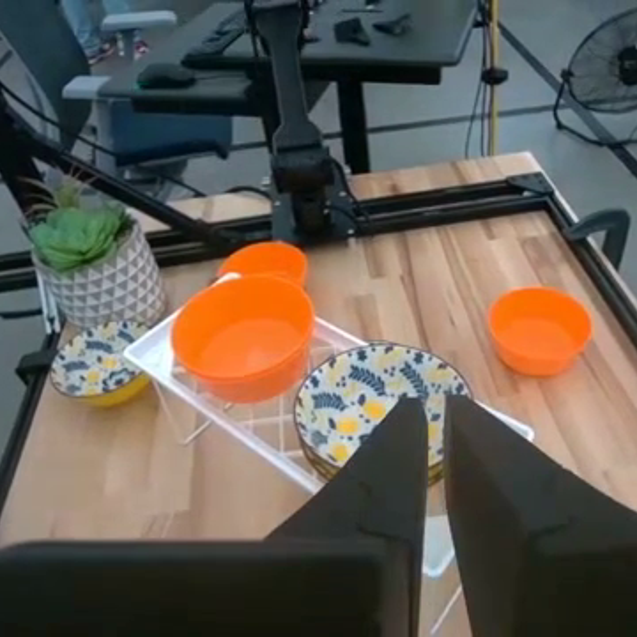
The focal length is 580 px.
**Question:** Figure out the distance from the fingertips to the plain orange mini bowl located at [246, 321].
A: 111.3 centimetres
B: 44.4 centimetres
C: 70.3 centimetres
**Answer:** B

